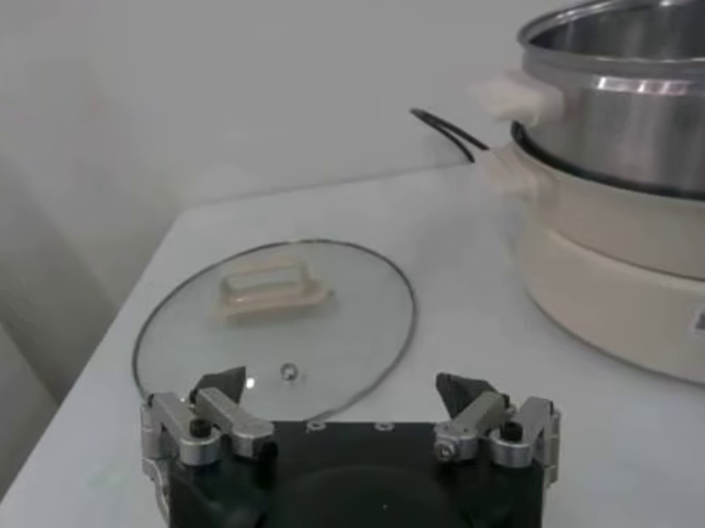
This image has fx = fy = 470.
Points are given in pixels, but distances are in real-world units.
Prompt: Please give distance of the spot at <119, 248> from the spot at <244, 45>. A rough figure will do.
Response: Approx. 40 centimetres.

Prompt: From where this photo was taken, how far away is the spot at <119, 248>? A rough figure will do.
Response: Approx. 78 centimetres.

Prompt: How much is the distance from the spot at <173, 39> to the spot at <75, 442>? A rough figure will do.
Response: Approx. 50 centimetres.

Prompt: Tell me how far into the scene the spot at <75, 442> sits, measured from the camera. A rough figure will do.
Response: Approx. 37 centimetres.

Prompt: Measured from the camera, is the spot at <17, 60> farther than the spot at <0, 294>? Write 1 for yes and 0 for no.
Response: 0

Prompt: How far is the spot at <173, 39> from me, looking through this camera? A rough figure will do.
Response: Approx. 60 centimetres.

